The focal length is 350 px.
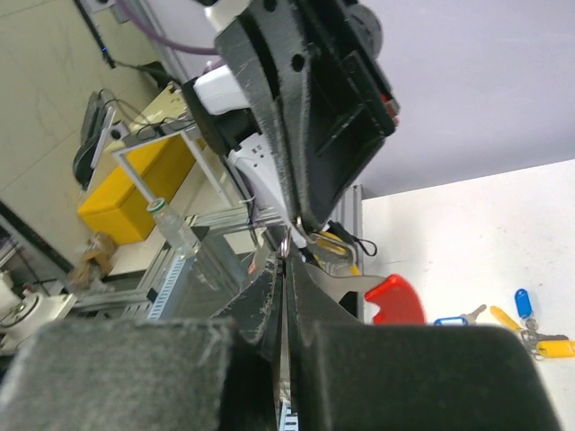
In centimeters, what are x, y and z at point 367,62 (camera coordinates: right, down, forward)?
(4.4, -8.6, 19.2)

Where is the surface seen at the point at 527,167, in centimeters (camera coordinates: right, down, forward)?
(53.9, -11.4, 78.1)

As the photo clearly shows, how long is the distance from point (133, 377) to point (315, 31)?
18.5 centimetres

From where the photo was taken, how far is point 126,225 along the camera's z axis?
8.288 ft

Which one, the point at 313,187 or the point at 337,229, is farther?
the point at 337,229

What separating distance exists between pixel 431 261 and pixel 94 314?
2.634 ft

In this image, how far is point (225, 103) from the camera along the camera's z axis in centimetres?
47.8

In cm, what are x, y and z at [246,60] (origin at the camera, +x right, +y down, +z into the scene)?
(-2.2, -8.4, 18.5)

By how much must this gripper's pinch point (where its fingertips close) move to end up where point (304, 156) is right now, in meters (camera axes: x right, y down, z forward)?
(0.009, -0.046, 0.014)

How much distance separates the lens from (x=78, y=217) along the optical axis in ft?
8.350

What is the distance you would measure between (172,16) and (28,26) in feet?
7.972

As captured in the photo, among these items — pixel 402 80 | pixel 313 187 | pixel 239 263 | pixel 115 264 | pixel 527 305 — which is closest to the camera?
pixel 313 187

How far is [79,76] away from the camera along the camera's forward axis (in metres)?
2.643

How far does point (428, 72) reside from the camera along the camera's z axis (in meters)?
0.683

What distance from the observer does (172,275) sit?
87.6cm

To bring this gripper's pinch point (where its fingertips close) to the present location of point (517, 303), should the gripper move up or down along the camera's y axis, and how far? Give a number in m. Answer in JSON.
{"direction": "down", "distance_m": 0.109}

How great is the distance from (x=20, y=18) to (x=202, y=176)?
5.149 ft

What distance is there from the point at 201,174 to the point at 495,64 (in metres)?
2.604

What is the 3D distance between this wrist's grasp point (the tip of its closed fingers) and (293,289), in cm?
4.9

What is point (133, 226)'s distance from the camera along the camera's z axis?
252.5 centimetres

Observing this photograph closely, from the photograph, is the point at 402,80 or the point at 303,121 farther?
the point at 402,80

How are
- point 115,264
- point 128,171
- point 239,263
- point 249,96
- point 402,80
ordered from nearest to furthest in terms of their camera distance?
1. point 249,96
2. point 402,80
3. point 239,263
4. point 128,171
5. point 115,264

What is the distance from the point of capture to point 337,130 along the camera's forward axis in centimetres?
18.8

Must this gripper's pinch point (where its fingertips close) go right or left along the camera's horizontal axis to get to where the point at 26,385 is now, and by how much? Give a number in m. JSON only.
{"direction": "left", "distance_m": 0.022}

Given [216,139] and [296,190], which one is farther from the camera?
[216,139]

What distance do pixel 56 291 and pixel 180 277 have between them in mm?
2038

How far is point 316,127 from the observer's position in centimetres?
17.9
